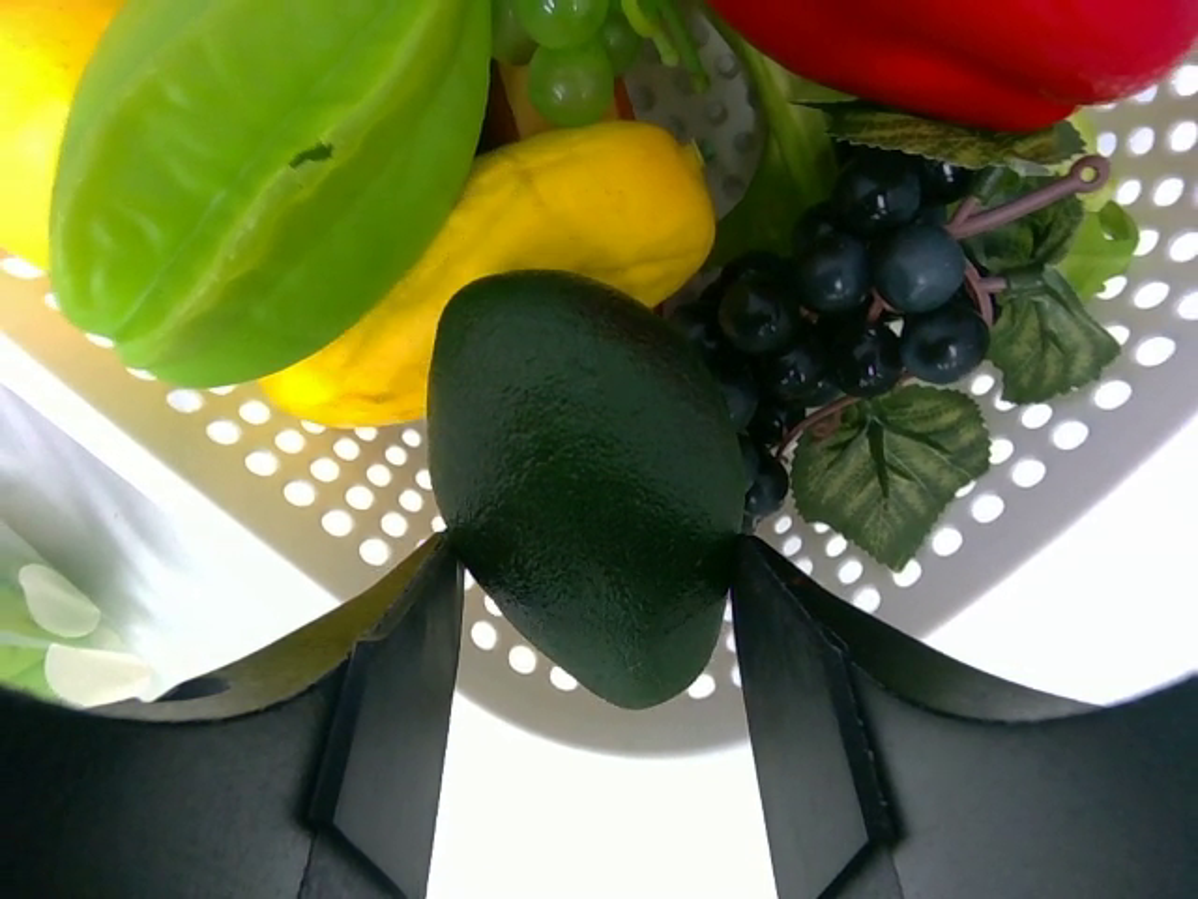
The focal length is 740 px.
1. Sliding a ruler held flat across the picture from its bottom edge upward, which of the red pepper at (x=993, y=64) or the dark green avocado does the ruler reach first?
The dark green avocado.
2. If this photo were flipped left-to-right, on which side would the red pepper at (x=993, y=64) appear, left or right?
Left.
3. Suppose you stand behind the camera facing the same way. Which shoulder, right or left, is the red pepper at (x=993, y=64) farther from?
Left.
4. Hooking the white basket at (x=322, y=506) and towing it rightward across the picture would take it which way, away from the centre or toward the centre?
Toward the centre.
